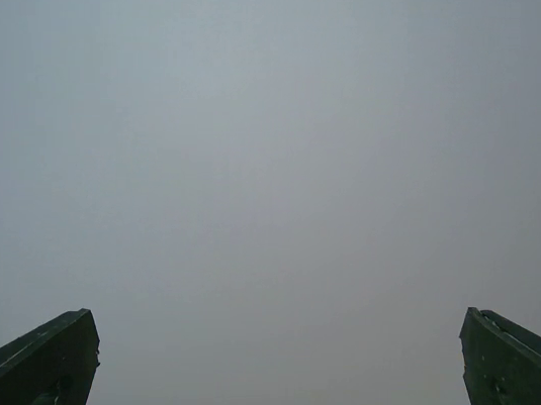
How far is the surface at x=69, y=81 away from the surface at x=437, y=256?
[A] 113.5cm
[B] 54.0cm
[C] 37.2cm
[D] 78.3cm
B
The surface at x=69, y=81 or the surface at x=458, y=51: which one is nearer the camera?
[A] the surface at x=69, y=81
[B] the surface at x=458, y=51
B
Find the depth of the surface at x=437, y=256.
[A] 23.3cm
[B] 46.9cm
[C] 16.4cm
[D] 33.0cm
B
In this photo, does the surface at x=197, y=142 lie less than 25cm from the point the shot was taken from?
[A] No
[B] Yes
A
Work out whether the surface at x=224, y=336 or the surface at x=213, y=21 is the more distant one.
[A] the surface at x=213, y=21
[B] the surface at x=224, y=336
B
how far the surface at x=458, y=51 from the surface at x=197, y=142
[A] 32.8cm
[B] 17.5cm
A
